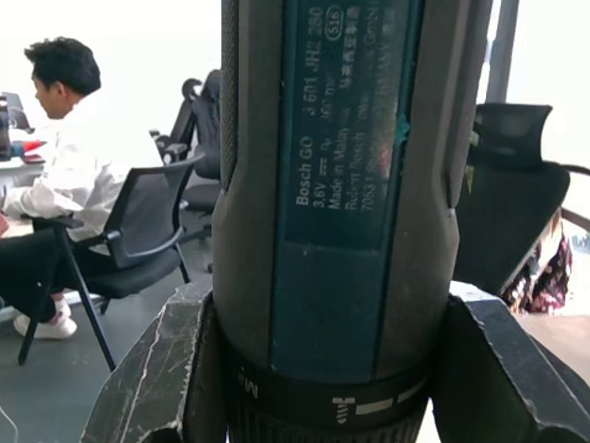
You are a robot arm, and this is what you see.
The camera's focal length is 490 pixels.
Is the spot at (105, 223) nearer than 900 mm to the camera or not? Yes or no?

no

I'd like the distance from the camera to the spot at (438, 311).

That's 72 mm.

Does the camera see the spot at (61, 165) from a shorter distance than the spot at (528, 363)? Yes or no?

no

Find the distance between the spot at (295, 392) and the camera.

The spot at (295, 392) sits about 72 mm away.

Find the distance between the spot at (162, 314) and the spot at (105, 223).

roughly 1539 mm

